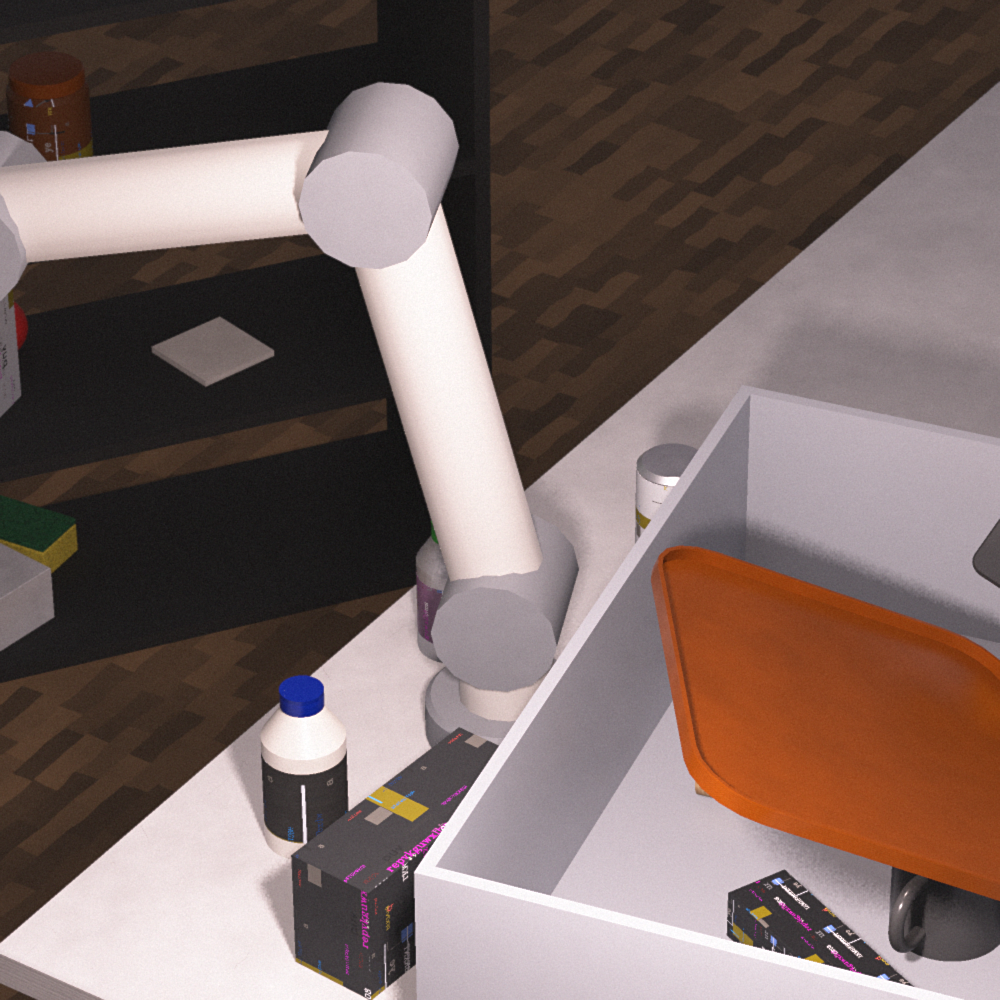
further back: the bottle at (302,767) or the spot at pixel (63,265) ... The spot at pixel (63,265)
further back: the spot at pixel (714,980) or the spot at pixel (867,18) ... The spot at pixel (867,18)
further back: the spot at pixel (699,826) or the spot at pixel (213,126) ... The spot at pixel (213,126)
further back: the spot at pixel (162,832) or the spot at pixel (208,263) ... The spot at pixel (208,263)
Euclidean the bottle at (302,767)–the spot at pixel (63,265) ... 2.00 m
distance the spot at pixel (714,980) to the spot at pixel (699,826) ... 0.36 m
